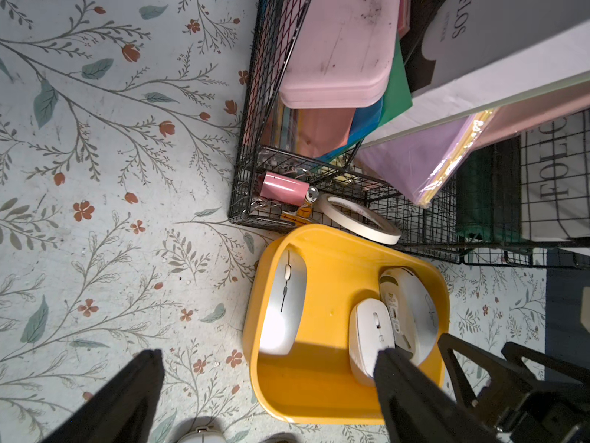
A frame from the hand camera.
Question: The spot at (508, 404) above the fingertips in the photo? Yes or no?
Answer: No.

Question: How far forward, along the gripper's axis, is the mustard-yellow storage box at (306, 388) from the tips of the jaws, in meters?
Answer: 0.094 m more.

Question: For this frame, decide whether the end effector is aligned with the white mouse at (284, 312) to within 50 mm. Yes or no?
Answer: No.

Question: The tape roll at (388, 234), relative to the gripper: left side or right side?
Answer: Right for the tape roll at (388, 234).

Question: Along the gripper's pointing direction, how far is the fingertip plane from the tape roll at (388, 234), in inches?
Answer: About 5.9 in, forward only.

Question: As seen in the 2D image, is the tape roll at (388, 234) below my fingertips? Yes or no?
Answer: No.

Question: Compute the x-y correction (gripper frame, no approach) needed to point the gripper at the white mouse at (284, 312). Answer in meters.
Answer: To line the gripper up with the white mouse at (284, 312) in its own frame, it should move 0.019 m to the right and 0.105 m down.

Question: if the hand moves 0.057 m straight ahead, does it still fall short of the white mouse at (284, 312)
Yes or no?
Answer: Yes.

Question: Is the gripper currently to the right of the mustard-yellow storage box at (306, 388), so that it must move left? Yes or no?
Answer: No.

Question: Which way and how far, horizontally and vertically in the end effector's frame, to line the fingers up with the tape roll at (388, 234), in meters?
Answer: The alignment correction needed for the tape roll at (388, 234) in the tool frame is 0.120 m to the right and 0.035 m down.

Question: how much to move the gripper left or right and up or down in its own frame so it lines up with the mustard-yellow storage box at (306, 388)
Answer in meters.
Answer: Go 0.043 m to the right and 0.175 m down.

